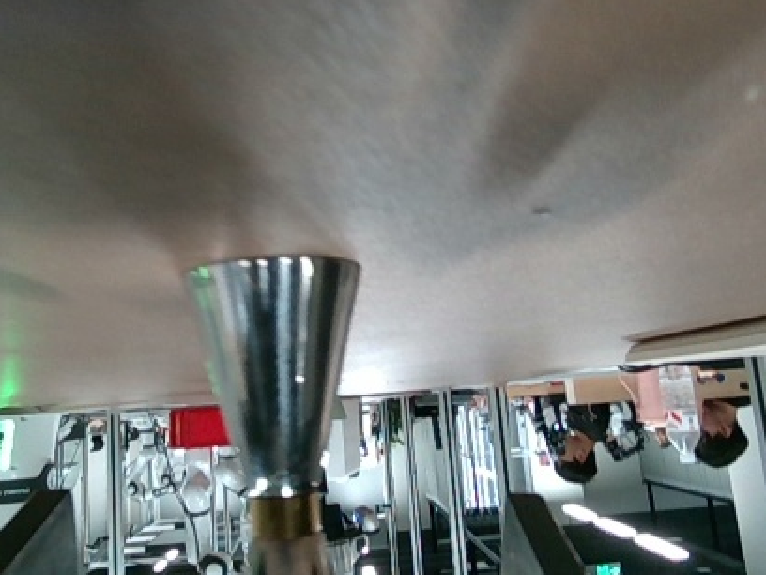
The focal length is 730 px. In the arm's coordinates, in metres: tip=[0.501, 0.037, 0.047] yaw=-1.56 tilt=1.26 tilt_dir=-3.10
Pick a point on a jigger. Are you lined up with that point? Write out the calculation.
Jigger: at (273, 312)
Where the gripper would land, going straight down: (270, 282)
Offset right in the image ≈ 0.002 m
Offset up in the image ≈ 0.026 m (measured parallel to the ground, though from here the point appears below the landing spot)
Image right, in the arm's axes = (cos(yaw), sin(yaw)) = (cos(-1.56), sin(-1.56)) = (0.011, -1.000)
Image up, in the arm's axes = (-sin(yaw), cos(yaw)) = (1.000, 0.011)
Move = offset right × image right + offset up × image up = 0.002 × (0.011, -1.000) + 0.026 × (1.000, 0.011) = (0.026, -0.002) m
New position = tip + move = (0.501, 0.037) + (0.026, -0.002) = (0.527, 0.035) m
Length of the move = √(0.026² + (-0.002)²) = 0.026 m
Lined up (within 0.02 m)? 0.026 ≥ 0.02, so no
